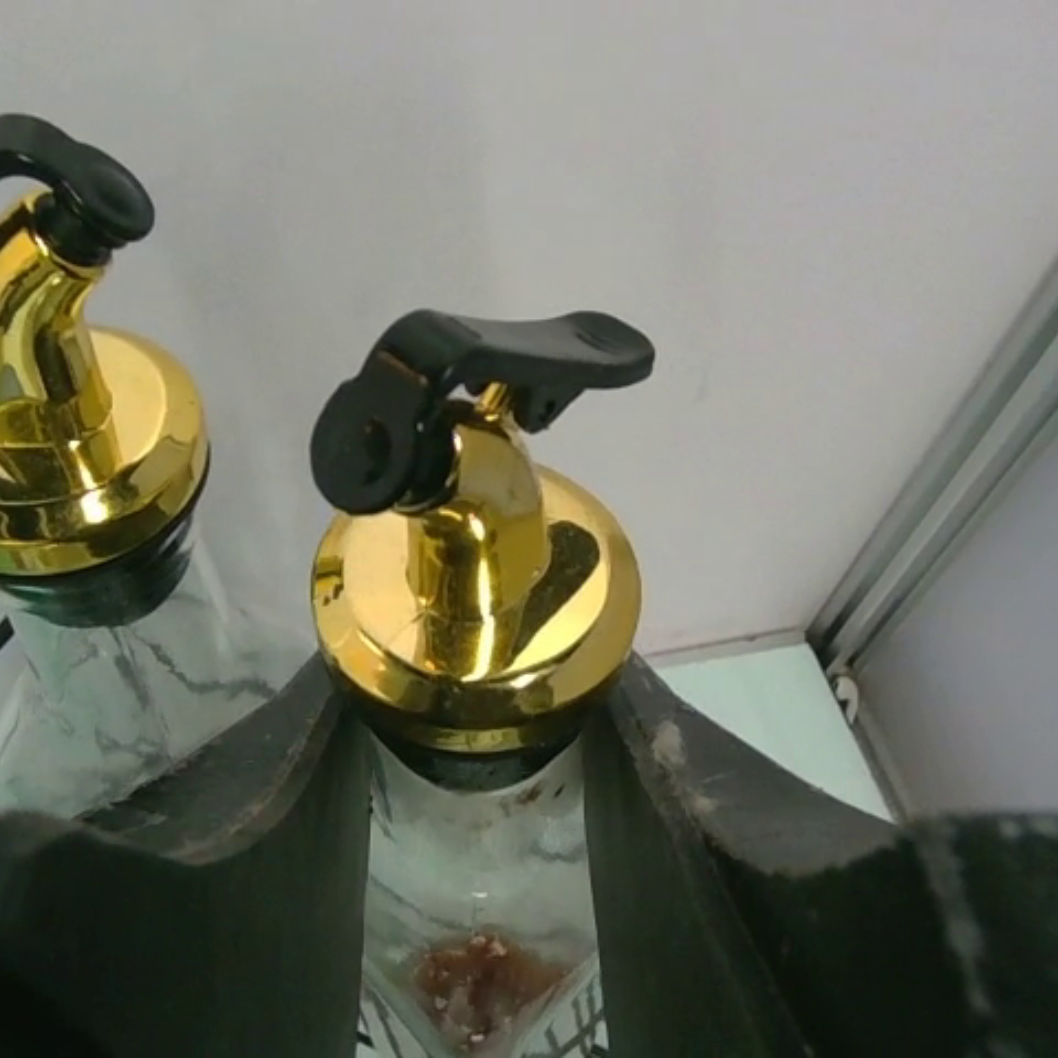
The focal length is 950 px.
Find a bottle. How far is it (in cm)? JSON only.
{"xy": [472, 563], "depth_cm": 9.5}
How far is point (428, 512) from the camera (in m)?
0.090
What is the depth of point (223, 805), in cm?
7.7
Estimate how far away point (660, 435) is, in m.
0.414
